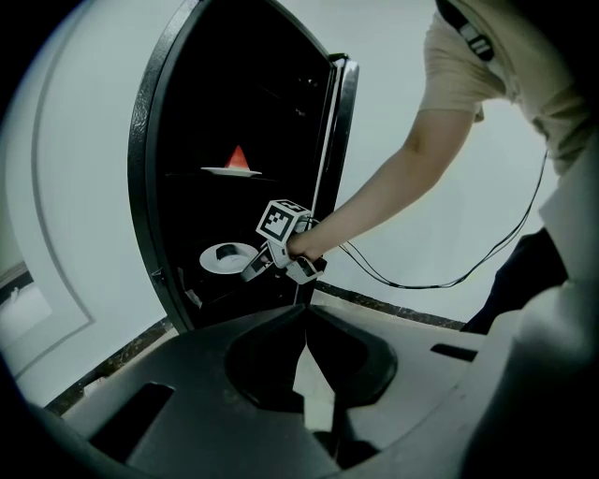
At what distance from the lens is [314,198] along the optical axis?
388mm

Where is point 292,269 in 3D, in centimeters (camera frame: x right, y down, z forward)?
(-1.9, 6.0, 26.4)

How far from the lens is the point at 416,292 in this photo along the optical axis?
0.694 metres

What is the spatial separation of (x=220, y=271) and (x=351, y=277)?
73.0 centimetres

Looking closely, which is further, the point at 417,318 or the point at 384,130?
the point at 417,318

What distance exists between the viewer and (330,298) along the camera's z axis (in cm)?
88.8

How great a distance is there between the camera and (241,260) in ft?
1.169

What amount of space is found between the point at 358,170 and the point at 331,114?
399mm

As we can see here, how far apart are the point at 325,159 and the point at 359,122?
461 millimetres

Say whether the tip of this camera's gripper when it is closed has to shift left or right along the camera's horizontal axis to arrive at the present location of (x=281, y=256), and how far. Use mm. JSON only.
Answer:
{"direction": "left", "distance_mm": 45}

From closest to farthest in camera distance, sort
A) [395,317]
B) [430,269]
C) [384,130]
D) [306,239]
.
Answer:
1. [306,239]
2. [384,130]
3. [430,269]
4. [395,317]

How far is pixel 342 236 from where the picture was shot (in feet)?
0.773

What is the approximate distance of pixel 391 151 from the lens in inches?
21.19

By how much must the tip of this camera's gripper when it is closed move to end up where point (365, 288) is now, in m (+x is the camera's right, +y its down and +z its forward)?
(0.383, 0.257, 0.699)

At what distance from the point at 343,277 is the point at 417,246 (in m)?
0.454

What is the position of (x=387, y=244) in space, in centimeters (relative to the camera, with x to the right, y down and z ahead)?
(44.3, 3.1, 67.8)

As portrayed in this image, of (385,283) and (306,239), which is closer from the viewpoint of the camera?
(306,239)

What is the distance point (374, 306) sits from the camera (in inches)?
32.47

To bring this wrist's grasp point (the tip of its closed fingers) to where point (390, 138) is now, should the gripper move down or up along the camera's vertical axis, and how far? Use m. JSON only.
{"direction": "up", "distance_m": 0.524}

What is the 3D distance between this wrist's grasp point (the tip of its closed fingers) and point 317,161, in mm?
351

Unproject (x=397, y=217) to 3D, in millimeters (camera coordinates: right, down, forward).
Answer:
(466, -104, 617)

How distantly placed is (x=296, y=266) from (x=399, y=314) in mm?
961

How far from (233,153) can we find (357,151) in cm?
57.7

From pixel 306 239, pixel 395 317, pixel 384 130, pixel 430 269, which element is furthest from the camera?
pixel 395 317

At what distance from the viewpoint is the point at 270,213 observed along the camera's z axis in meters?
0.247

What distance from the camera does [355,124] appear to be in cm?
55.2

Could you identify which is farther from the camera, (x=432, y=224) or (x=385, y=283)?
(x=385, y=283)
